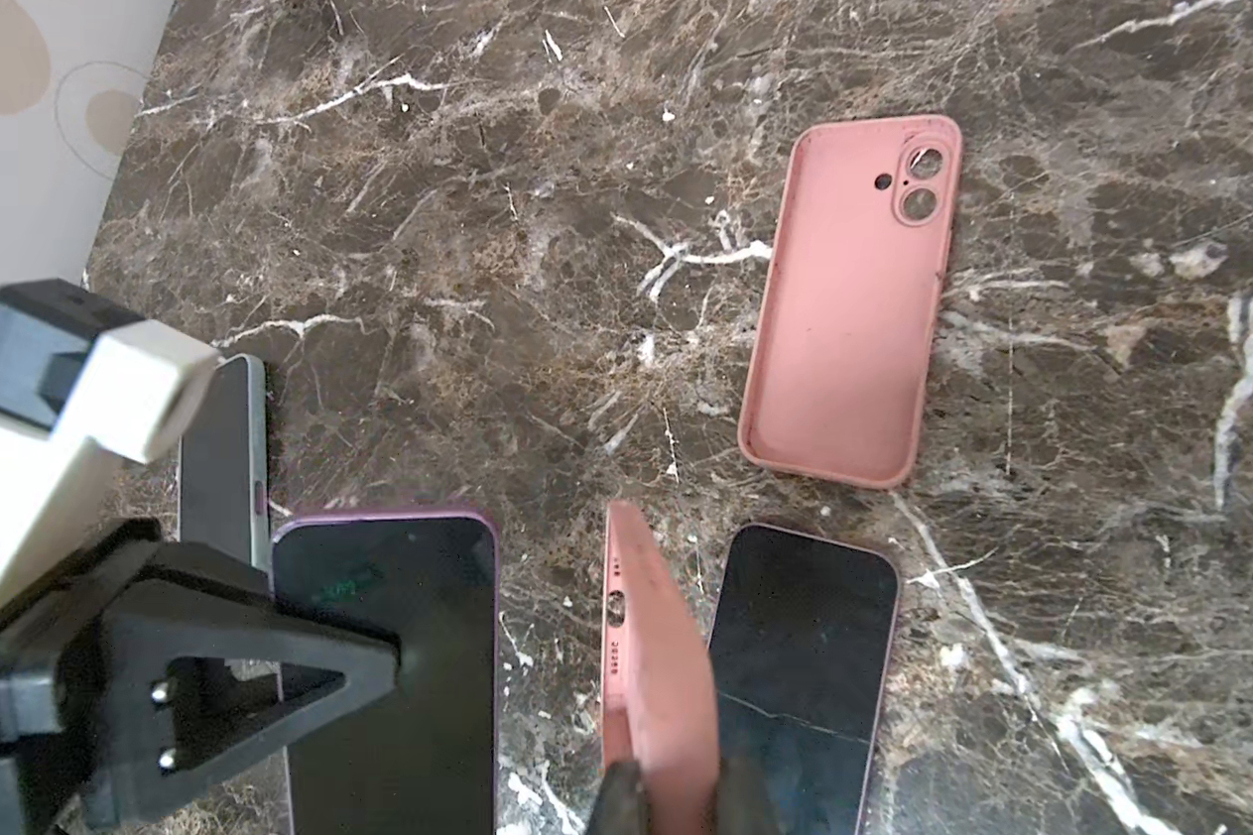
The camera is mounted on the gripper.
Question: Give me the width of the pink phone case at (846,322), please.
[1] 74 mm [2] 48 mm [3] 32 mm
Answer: 1

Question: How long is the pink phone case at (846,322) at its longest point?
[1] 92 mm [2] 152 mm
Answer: 2

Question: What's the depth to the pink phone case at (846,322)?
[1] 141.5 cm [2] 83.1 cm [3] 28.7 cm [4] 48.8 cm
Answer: 3

